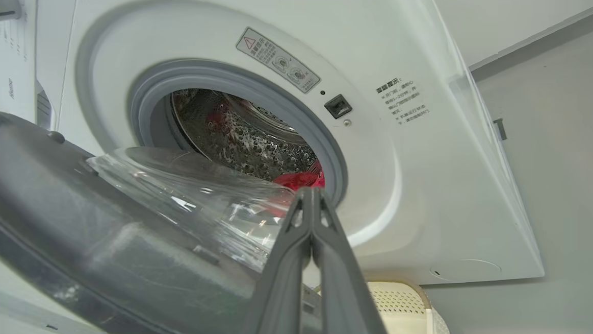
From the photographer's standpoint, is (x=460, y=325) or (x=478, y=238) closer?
(x=478, y=238)

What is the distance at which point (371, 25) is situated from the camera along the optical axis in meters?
0.216

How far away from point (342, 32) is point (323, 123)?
97mm

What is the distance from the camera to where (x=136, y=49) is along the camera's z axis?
28.7 cm

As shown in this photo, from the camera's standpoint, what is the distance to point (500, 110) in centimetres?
68.3

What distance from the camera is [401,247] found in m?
0.406

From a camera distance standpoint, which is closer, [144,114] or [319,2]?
[319,2]

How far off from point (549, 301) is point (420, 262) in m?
0.200

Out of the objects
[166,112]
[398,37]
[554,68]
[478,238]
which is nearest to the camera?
[398,37]

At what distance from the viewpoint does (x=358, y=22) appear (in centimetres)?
21.8

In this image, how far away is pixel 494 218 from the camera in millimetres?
304

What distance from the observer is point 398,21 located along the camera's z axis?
0.686 feet

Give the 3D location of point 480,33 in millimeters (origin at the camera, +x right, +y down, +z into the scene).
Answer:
(510, -370, 699)

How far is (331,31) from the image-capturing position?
0.227 meters

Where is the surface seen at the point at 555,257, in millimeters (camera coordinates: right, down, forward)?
(439, 151, 381)

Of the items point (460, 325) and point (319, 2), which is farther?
point (460, 325)

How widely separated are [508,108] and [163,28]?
32.18 inches

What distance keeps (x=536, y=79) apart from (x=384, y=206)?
2.224ft

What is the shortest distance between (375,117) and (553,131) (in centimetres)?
56.0

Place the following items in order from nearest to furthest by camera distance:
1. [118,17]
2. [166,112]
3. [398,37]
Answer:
[398,37]
[118,17]
[166,112]

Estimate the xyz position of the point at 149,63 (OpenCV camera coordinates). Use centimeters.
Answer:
(-16.8, -11.8, 29.7)

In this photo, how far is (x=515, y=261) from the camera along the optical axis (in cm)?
34.9

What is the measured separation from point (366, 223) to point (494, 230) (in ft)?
0.561
